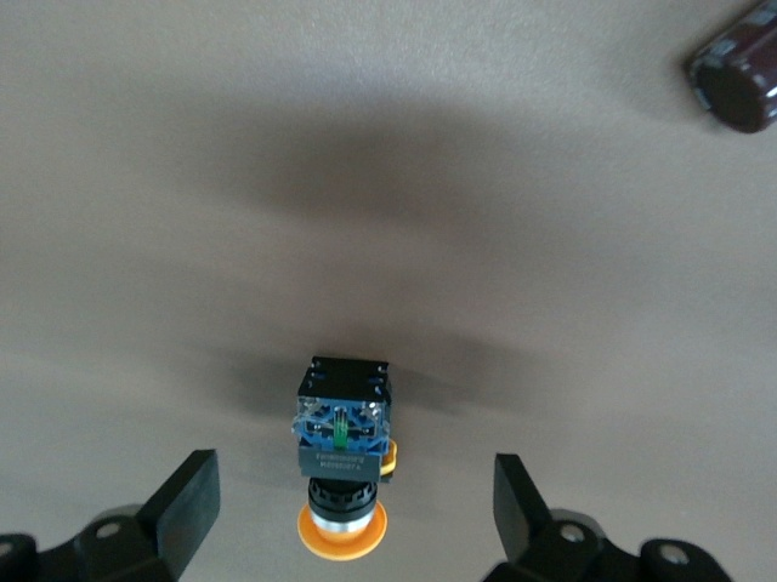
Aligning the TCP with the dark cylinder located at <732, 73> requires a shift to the right.
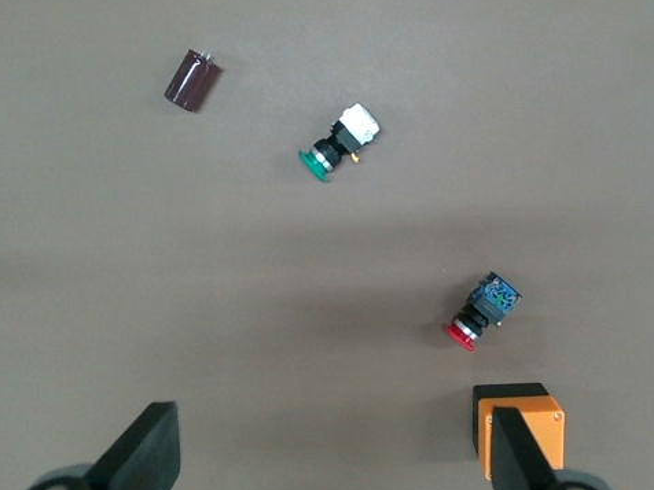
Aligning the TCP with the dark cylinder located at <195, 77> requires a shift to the left.
